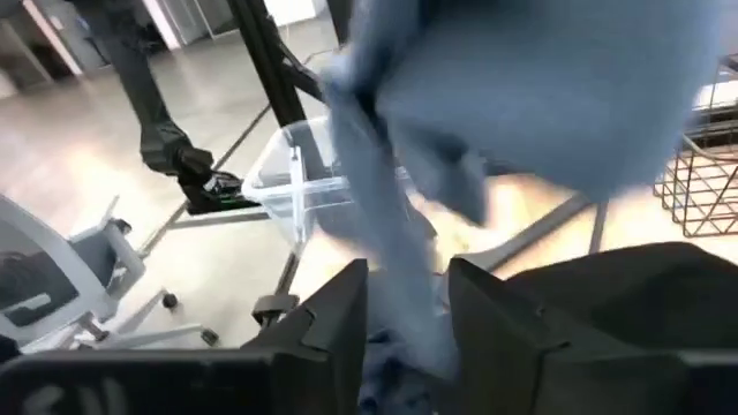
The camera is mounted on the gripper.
What is the separation between the fingertips and the blue cloth seen at (542, 85)? -> 2.4 inches
